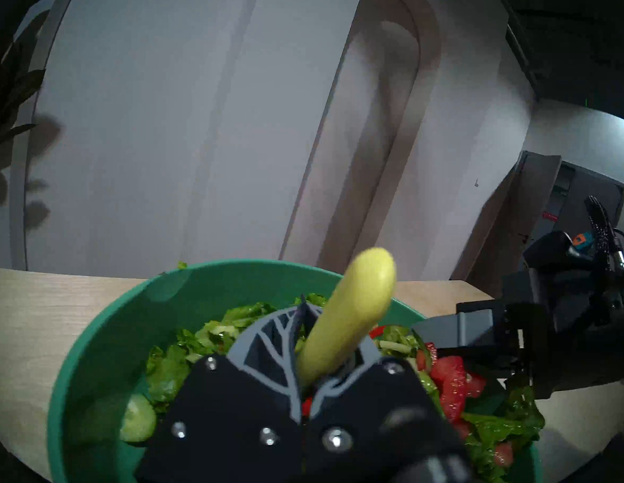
The surface at (390, 341) sits 169mm from the camera.
Of the surface at (500, 180) and the surface at (339, 245), the one with the larger depth is the surface at (500, 180).
Seen from the camera, the surface at (230, 321) lies at a depth of 195mm.
The distance from the camera to the surface at (508, 365) is 145mm.
The distance between the lens and the surface at (103, 162) is 1025mm.
